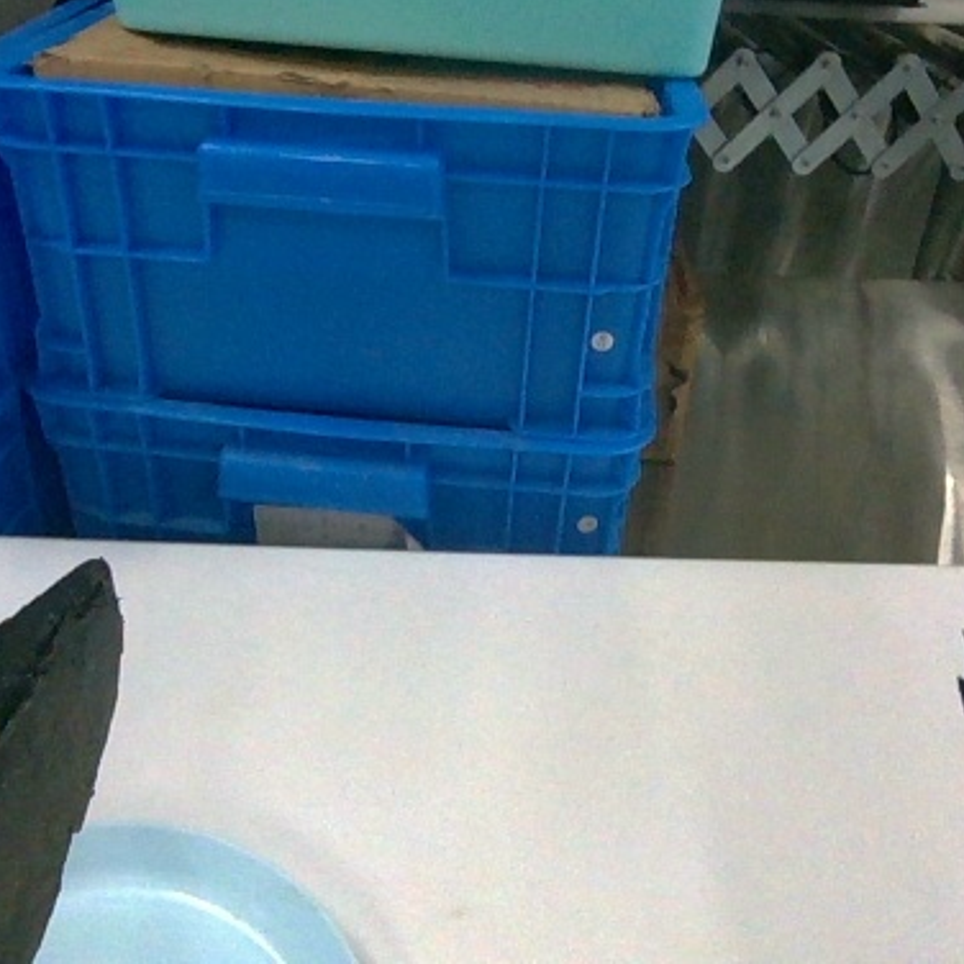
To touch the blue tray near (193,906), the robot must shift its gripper 95 mm left, 251 mm down and 124 mm forward.
